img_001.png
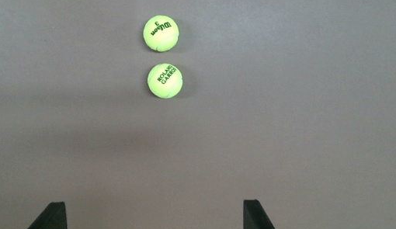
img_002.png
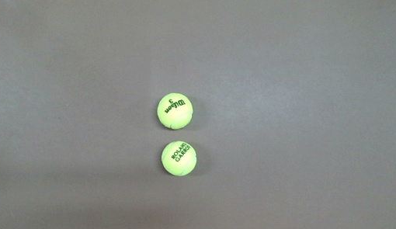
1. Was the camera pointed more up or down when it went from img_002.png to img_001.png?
down
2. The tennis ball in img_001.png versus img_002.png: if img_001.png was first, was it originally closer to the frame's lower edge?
no
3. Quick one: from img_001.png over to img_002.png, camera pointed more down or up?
up
